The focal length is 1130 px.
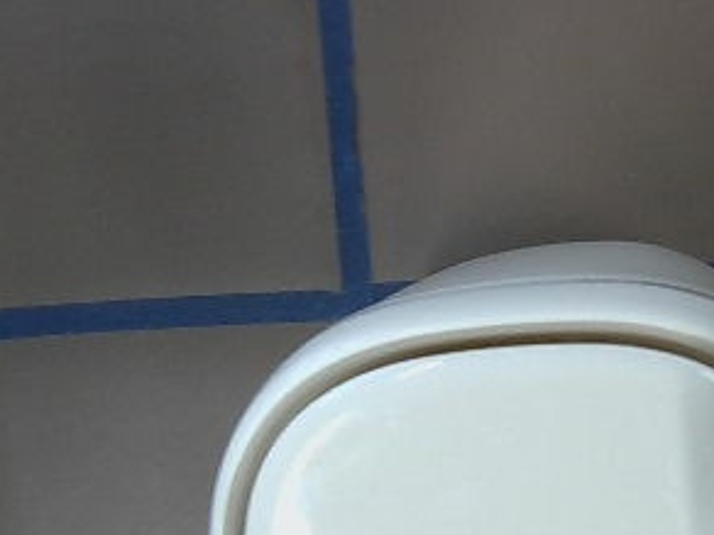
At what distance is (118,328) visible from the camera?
371mm

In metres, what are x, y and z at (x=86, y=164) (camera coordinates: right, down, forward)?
(-0.084, -0.032, 0.365)

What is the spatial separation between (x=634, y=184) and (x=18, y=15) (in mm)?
195

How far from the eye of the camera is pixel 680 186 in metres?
0.320

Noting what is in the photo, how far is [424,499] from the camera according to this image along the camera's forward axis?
0.678ft

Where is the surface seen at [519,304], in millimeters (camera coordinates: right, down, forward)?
(29, 7, 202)

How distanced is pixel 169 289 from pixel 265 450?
15.5 cm

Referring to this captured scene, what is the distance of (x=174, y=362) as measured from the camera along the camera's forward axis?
36.7 centimetres

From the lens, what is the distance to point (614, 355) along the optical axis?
194 mm

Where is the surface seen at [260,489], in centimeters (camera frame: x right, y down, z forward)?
(-1.8, 4.3, 21.6)

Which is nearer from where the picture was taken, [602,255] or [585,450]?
[585,450]

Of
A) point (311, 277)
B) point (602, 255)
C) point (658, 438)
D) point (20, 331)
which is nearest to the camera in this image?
point (658, 438)

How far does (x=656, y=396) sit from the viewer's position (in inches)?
7.60

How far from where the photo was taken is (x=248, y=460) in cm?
21.8

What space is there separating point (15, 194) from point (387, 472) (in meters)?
0.209

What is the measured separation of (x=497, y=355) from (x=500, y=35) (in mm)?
154

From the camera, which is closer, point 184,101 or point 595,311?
point 595,311

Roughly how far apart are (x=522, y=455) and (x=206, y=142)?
18.6 centimetres

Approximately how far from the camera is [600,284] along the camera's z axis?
0.669 feet

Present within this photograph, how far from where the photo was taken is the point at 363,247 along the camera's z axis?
1.137 ft

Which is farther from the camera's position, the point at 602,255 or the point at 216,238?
the point at 216,238

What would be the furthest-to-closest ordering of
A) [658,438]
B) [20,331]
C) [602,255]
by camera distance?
[20,331] → [602,255] → [658,438]
